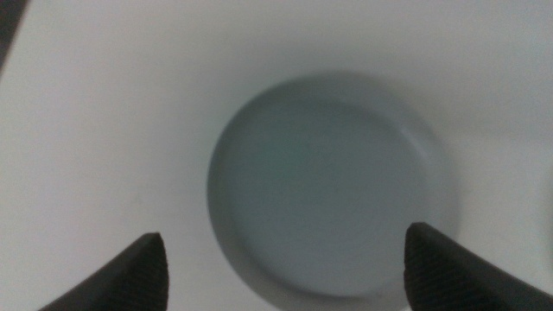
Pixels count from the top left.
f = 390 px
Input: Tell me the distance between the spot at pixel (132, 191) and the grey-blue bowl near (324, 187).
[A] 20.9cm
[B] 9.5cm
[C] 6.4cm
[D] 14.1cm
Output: [D]
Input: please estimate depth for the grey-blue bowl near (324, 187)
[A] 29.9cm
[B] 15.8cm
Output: [A]
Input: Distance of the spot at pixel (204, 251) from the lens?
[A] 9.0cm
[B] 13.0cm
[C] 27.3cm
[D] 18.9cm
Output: [C]
